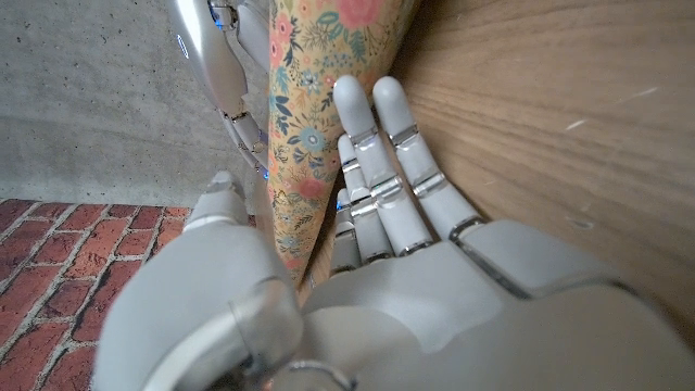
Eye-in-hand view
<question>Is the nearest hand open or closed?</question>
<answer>Open, fingers extended</answer>
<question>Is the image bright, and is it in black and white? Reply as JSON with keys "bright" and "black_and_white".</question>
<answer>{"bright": true, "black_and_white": false}</answer>
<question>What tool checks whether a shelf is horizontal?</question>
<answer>A spirit level</answer>
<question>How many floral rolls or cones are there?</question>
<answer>There is one floral roll.</answer>
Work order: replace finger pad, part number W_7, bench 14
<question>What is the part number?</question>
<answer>W_7</answer>
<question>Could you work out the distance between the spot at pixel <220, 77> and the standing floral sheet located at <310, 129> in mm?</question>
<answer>135</answer>
